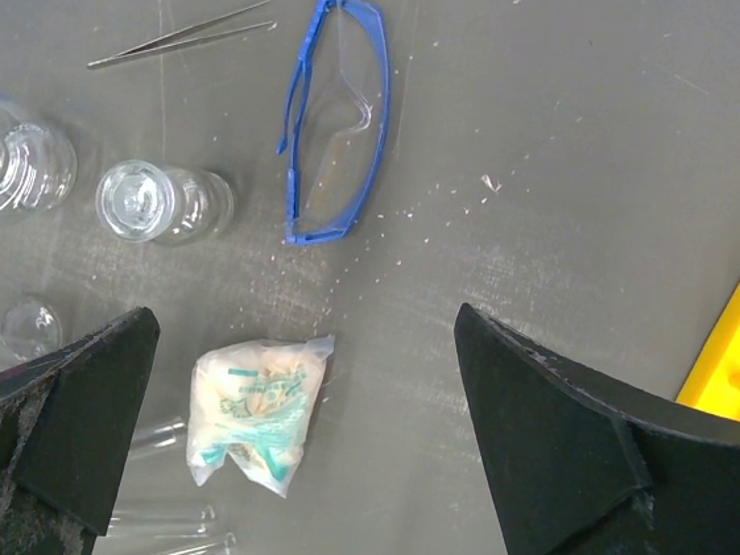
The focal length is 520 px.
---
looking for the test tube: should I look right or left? left
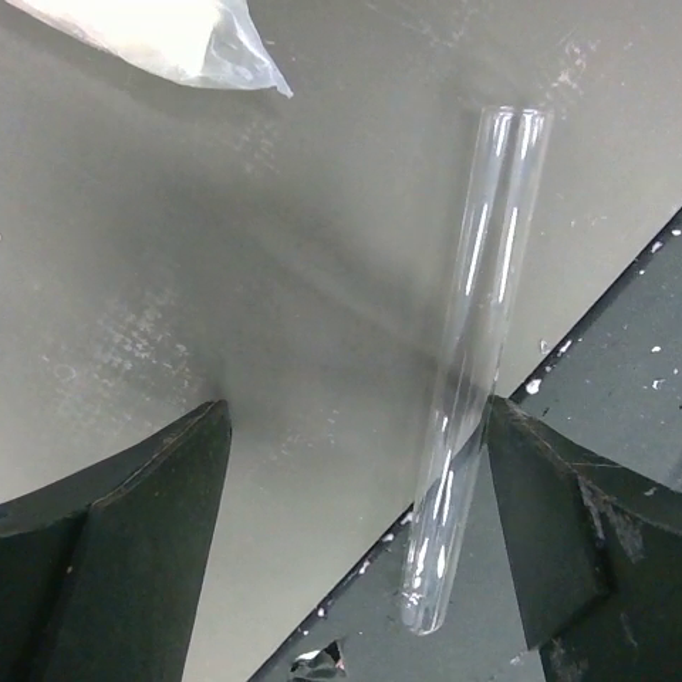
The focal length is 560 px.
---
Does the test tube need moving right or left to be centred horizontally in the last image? left
